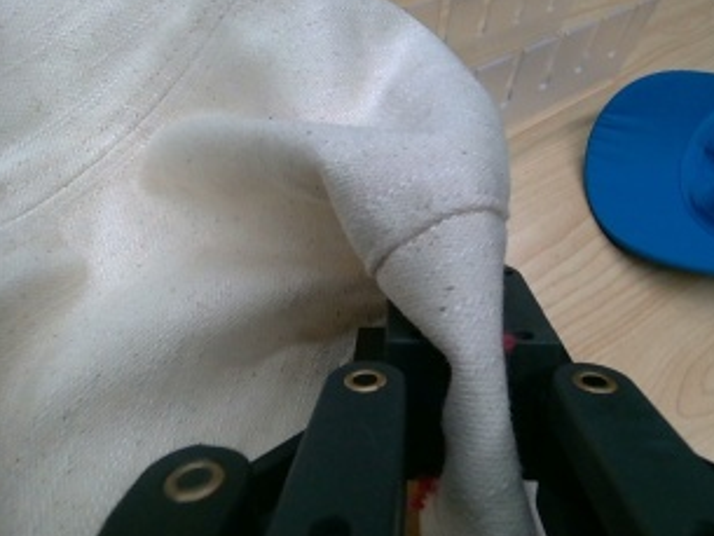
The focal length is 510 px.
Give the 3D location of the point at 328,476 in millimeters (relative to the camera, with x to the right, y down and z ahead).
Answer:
(-3, 23, 56)

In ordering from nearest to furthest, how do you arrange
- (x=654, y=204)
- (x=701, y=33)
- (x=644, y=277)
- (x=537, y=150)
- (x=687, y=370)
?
(x=687, y=370) → (x=644, y=277) → (x=654, y=204) → (x=537, y=150) → (x=701, y=33)

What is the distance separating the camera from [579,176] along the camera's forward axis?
0.33m

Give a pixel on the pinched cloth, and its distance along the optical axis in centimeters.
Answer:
[455,342], 8.0 centimeters

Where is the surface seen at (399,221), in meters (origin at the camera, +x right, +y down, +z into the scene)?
(0.007, -0.008, 0.087)

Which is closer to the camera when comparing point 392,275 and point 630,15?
point 392,275

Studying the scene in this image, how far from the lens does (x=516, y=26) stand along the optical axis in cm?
40.5

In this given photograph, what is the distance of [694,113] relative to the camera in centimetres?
32.8

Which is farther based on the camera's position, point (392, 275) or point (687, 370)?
point (687, 370)

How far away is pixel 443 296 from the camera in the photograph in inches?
3.25

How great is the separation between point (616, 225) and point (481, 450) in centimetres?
26.8

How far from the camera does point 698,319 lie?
0.894 feet

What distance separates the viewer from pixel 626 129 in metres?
0.32

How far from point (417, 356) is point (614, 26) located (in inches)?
14.36

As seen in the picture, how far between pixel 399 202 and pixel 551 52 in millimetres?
292

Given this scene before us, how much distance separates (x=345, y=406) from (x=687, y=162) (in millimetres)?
354

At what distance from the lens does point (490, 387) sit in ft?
0.26

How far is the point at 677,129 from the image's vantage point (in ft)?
1.08

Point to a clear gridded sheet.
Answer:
[544,45]
